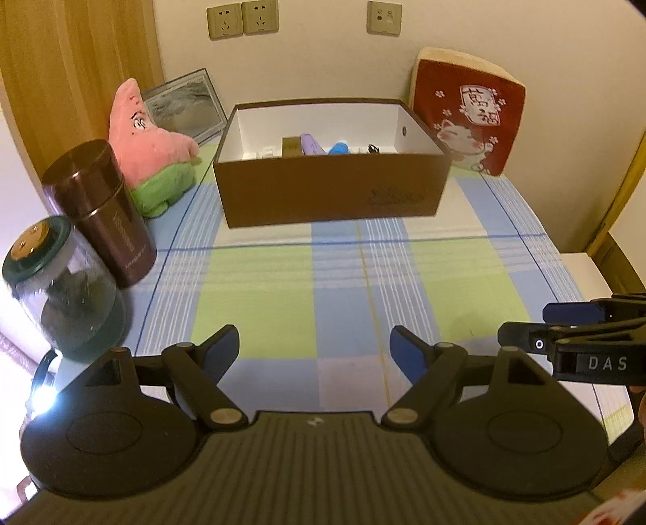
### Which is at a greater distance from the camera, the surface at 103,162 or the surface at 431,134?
the surface at 431,134

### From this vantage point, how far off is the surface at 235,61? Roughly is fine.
604mm

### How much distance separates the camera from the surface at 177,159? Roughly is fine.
442mm

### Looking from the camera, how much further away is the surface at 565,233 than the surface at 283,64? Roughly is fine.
506mm

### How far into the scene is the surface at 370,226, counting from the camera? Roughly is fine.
454mm

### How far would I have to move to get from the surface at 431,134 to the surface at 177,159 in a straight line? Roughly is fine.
419mm

